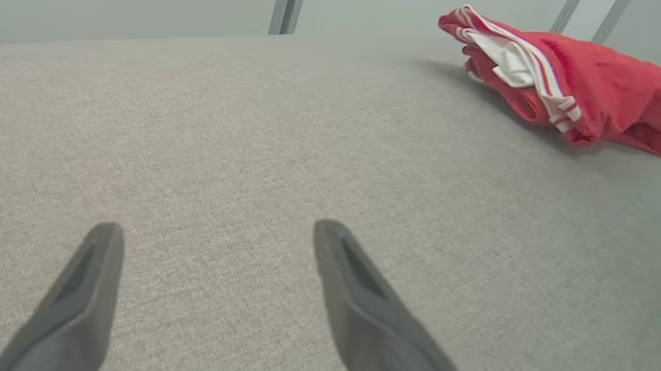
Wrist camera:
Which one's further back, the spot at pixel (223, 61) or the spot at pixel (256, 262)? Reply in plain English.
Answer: Out of the spot at pixel (223, 61) and the spot at pixel (256, 262), the one further from the camera is the spot at pixel (223, 61).
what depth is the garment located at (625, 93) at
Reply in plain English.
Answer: Looking through the camera, the garment located at (625, 93) is about 47.4 cm away.
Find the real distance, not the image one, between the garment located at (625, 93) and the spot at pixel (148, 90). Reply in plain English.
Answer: A string stretched from the garment located at (625, 93) to the spot at pixel (148, 90) would measure 40.9 cm.
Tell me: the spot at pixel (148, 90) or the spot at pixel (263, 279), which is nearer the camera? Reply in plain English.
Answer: Of the two, the spot at pixel (148, 90) and the spot at pixel (263, 279), the one nearest the camera is the spot at pixel (263, 279).
